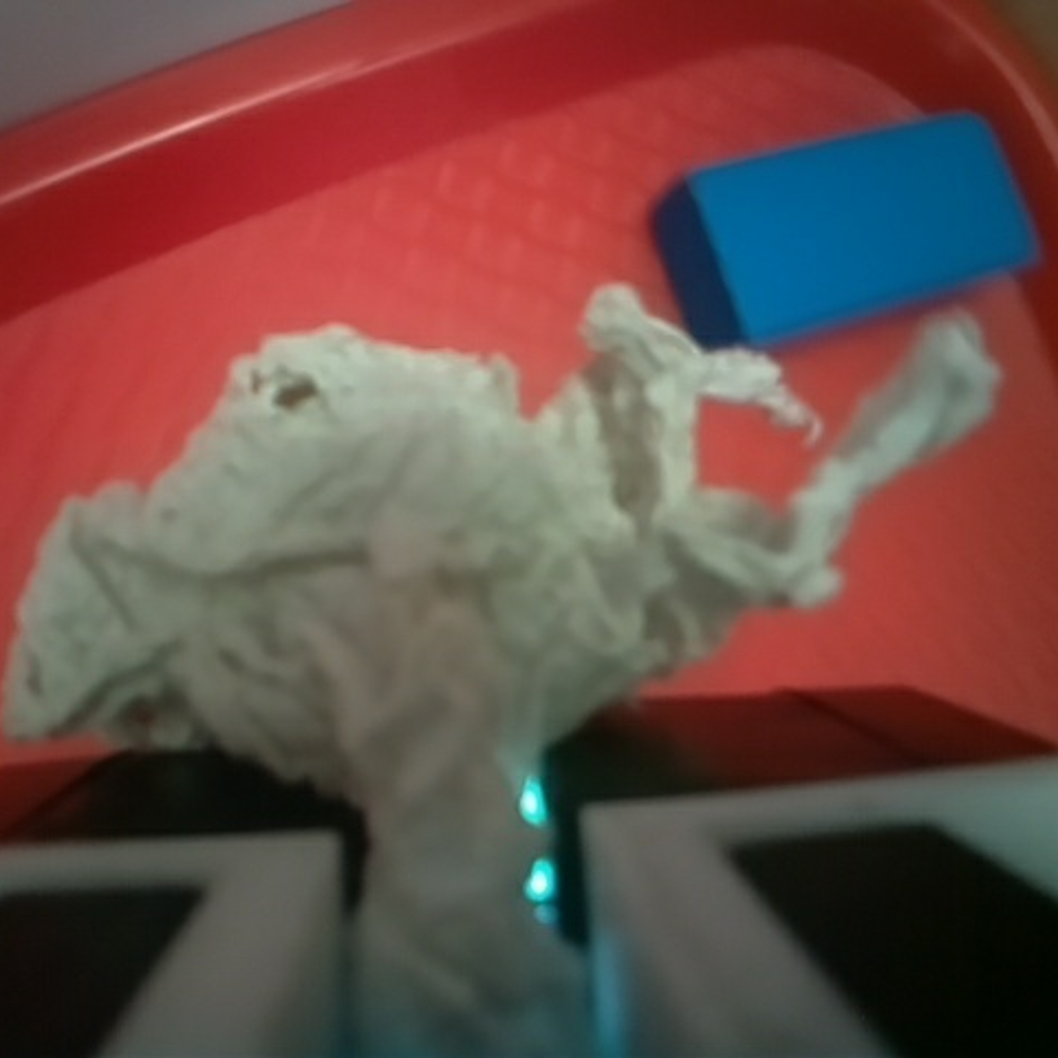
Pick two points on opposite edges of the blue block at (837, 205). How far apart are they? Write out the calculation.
True span ~ 2.9 cm
Endpoints: (822, 143), (865, 318)
Apparent span = sqrt((865 - 822)**2 + (318 - 143)**2) = 180 px
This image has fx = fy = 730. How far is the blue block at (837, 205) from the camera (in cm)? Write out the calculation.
Depth = focal length * true span / apparent span = 730 * 2.9 / 180 = 11.8 cm
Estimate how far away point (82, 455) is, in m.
0.109
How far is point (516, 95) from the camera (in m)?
0.116
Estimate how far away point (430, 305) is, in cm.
11.6
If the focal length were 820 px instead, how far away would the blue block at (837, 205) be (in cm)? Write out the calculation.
Depth = focal length * true span / apparent span = 820 * 2.9 / 180 = 13.2 cm
